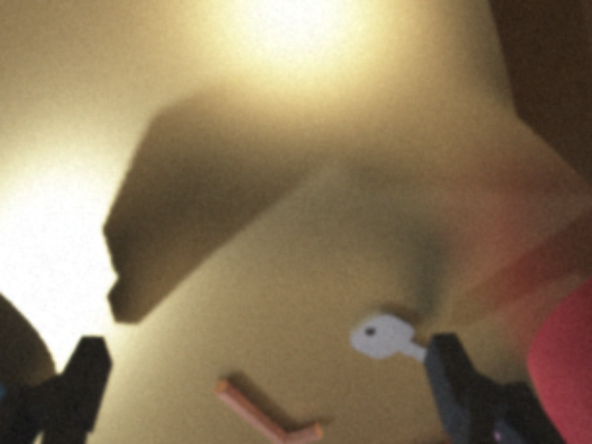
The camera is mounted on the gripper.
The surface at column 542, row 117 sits 0.098 m from the camera.
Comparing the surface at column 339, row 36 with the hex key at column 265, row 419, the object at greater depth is the hex key at column 265, row 419.
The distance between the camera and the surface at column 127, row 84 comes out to 0.108 m.
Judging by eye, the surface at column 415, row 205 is 0.131 m from the camera.
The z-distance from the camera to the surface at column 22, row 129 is 0.112 m.
